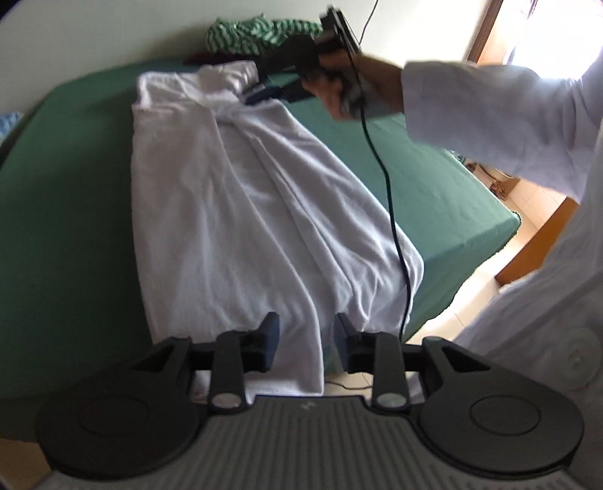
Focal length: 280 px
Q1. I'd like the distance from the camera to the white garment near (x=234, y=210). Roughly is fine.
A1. 233 mm

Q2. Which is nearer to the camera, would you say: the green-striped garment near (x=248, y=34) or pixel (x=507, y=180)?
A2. the green-striped garment near (x=248, y=34)

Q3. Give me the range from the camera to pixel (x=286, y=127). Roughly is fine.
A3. 351 mm

